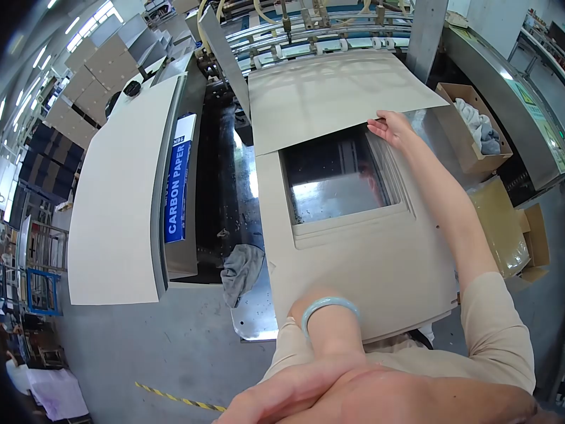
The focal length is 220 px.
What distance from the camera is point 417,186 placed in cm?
35.6

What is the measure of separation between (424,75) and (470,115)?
0.20 metres

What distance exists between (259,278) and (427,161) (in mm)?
440

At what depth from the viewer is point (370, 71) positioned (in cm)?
48.9

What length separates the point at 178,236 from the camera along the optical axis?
0.29 metres

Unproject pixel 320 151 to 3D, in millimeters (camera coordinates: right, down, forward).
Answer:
(116, -186, 645)

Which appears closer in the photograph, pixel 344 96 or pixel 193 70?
pixel 344 96

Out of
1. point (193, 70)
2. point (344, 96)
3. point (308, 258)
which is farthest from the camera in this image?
point (193, 70)

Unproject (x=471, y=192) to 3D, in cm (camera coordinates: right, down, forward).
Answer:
(47.9, -5.4, 39.8)

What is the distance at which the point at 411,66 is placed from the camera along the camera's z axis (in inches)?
19.19

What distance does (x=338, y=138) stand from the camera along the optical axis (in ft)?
2.11

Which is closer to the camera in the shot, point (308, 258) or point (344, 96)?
point (308, 258)

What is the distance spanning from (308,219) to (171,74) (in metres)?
0.60

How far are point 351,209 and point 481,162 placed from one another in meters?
0.43

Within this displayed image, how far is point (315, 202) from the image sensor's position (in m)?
0.53

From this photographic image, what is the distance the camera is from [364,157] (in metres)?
0.62

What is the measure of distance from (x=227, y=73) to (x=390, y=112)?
1.183ft

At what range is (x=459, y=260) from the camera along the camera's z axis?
0.24m

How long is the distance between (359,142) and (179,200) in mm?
558

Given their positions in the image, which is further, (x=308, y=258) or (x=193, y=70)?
(x=193, y=70)

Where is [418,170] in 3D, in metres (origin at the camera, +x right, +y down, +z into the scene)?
(0.248, -0.077, 0.338)

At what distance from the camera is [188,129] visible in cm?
36.8

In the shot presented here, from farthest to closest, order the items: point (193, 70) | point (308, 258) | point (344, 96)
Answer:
1. point (193, 70)
2. point (344, 96)
3. point (308, 258)
